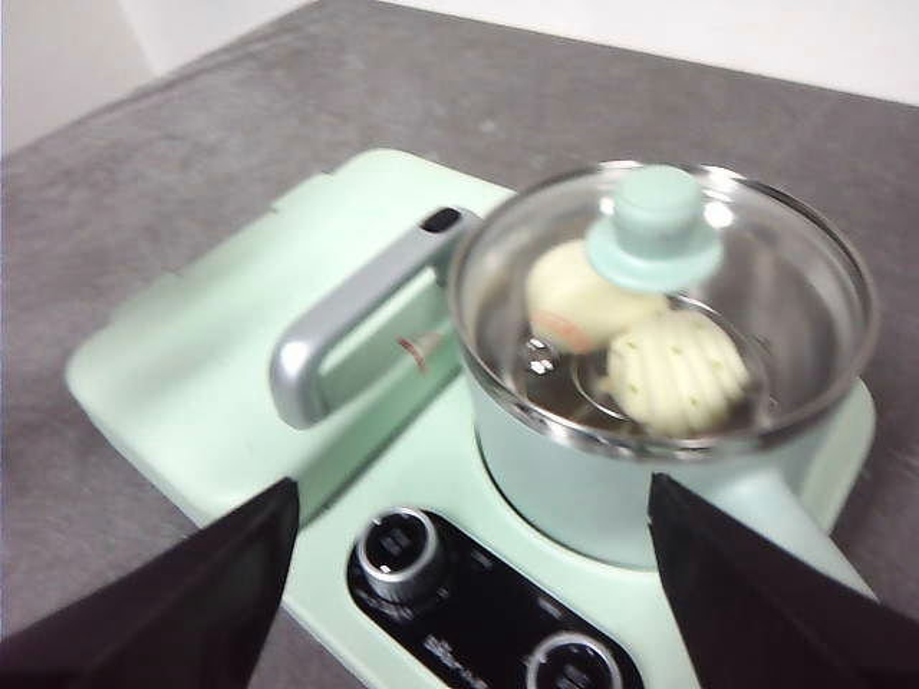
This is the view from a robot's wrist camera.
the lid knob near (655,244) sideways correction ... right 0.063 meters
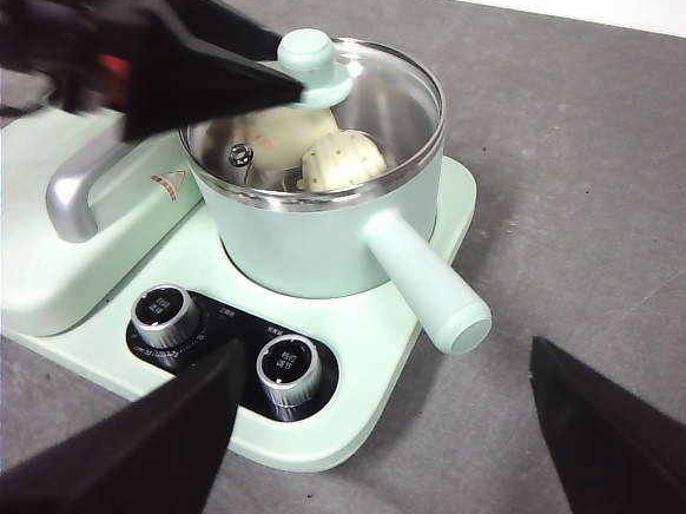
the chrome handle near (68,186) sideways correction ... left 0.183 meters
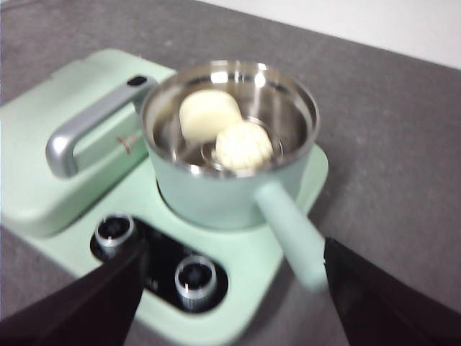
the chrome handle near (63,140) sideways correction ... left 0.150 meters
